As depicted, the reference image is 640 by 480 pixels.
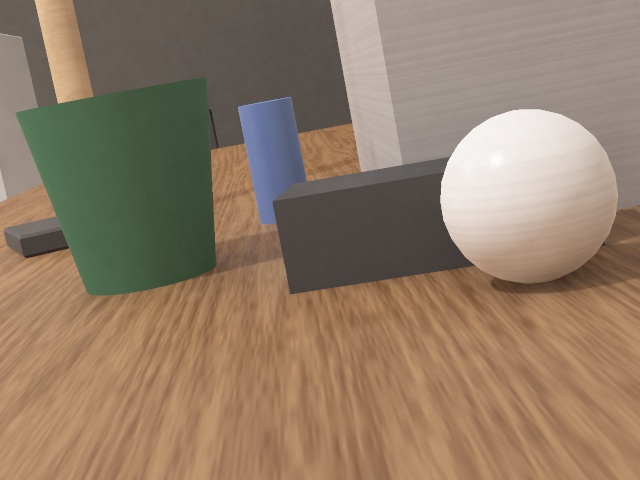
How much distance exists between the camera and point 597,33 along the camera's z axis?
42.8 centimetres

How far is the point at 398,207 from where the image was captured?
0.380 meters

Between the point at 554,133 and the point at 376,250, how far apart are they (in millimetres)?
94

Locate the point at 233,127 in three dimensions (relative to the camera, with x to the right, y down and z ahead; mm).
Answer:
(-341, -444, 4033)

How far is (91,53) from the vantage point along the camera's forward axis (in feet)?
14.355

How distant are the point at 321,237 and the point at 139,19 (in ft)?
13.008

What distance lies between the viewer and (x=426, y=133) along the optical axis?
431 mm

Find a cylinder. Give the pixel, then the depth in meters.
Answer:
(271, 151), 0.590 meters

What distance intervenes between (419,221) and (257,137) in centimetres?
22.8

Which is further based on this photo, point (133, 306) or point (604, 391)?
point (133, 306)

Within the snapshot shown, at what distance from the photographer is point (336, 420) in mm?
241

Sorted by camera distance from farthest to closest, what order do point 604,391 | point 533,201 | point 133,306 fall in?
point 133,306 > point 533,201 > point 604,391

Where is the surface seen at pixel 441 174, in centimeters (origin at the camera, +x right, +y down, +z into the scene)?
(4.5, -2.4, 37.6)

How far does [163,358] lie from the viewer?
330 millimetres

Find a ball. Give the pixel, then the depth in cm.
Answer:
(529,196), 30.7 cm

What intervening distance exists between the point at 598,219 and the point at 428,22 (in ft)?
0.472

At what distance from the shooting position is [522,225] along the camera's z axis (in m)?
0.310

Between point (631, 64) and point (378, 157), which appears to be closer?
point (631, 64)

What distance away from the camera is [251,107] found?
587 millimetres
